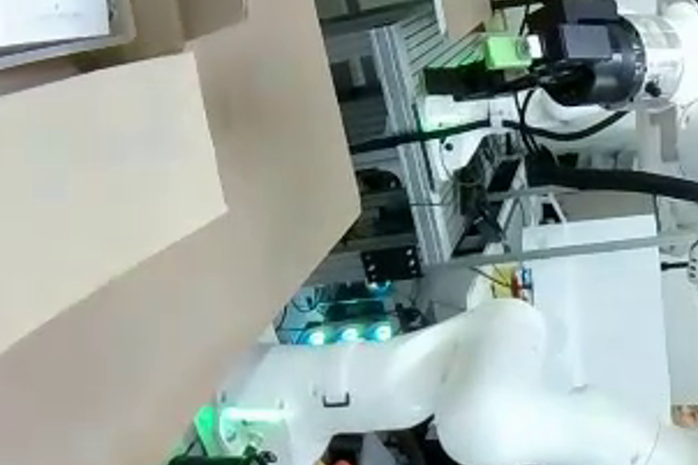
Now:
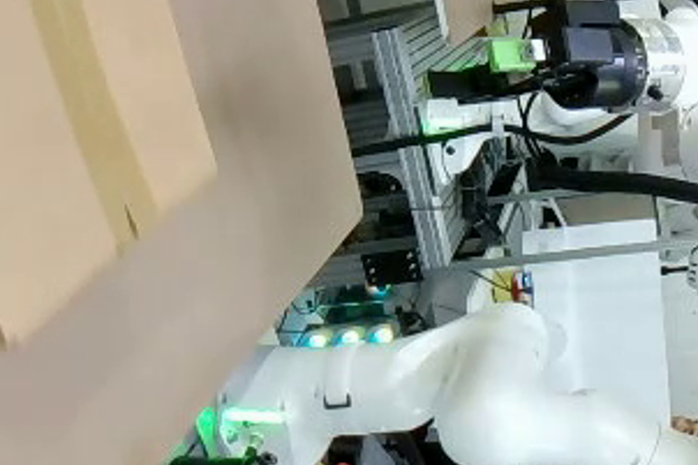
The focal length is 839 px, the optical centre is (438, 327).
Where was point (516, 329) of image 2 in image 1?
[515, 326]
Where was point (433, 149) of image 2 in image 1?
[432, 145]
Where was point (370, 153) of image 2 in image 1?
[369, 150]
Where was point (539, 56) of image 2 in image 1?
[536, 53]
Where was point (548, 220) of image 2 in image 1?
[548, 216]
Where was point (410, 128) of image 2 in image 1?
[408, 124]
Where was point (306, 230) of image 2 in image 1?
[304, 228]
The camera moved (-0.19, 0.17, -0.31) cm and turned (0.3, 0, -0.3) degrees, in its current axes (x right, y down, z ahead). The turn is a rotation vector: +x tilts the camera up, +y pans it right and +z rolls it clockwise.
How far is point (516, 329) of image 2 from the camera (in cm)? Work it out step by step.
Match in image 1: (515, 326)
Lens distortion: small
Without the rotation = (515, 326) rotated by (-0.3, 0, 0.3) degrees = (515, 331)
Parallax in y = 331 - 329 = 2 px, too small to triangulate
Depth: about 95.8 cm
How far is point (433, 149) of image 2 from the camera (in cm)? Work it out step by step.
Match in image 1: (432, 145)
Lens distortion: small
Without the rotation = (432, 145) rotated by (-0.3, 0, 0.3) degrees = (433, 150)
Parallax in y = 150 - 149 = 1 px, too small to triangulate
Depth: about 188.9 cm
